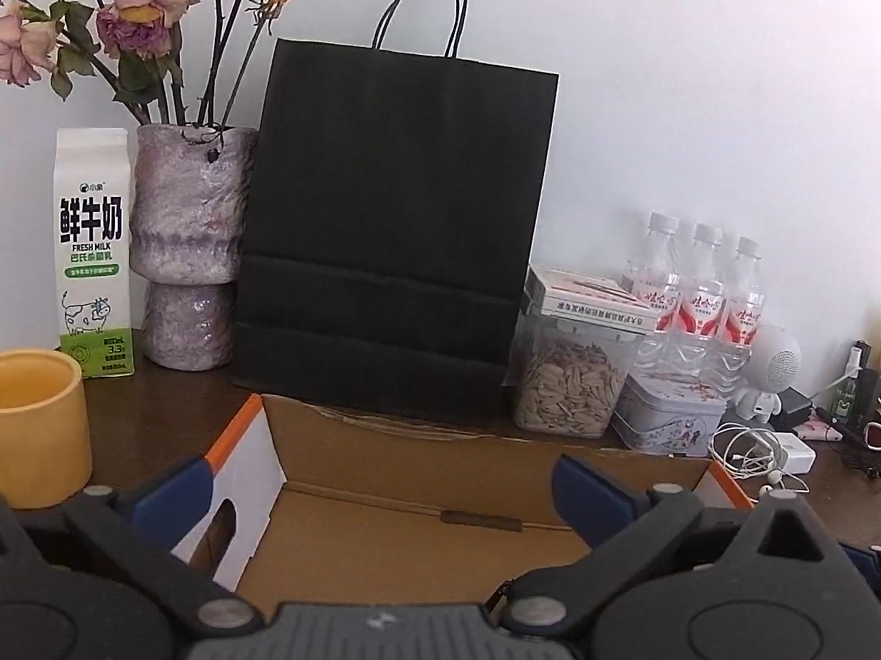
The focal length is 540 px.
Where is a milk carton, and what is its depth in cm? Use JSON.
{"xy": [91, 173], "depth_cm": 40.0}
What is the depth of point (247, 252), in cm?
46.8
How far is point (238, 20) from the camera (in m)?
0.492
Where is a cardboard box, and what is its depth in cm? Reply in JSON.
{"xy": [328, 505], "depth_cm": 34.6}
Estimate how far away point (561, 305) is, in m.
0.398
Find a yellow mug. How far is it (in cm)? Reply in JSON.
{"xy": [19, 437], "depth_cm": 25.8}
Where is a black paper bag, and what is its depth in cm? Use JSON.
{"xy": [392, 205], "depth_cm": 44.7}
